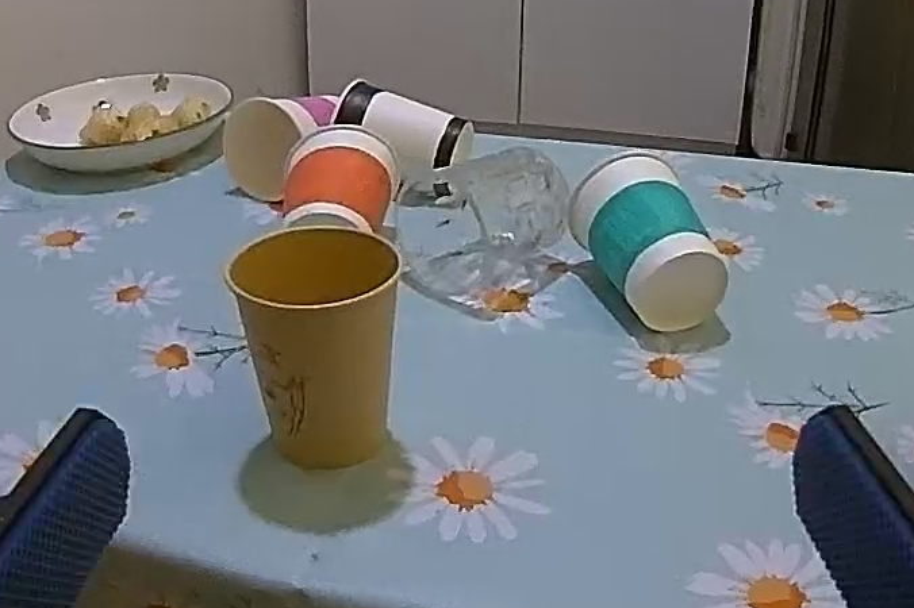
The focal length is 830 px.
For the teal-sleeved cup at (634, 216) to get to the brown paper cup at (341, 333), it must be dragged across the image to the left.
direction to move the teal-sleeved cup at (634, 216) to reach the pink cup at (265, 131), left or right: left
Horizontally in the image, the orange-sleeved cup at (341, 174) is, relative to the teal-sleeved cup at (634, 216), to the left.
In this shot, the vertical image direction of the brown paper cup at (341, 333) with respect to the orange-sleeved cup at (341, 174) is down.
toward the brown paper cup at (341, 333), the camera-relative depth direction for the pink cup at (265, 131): closer
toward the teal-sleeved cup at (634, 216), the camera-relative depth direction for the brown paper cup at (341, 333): farther
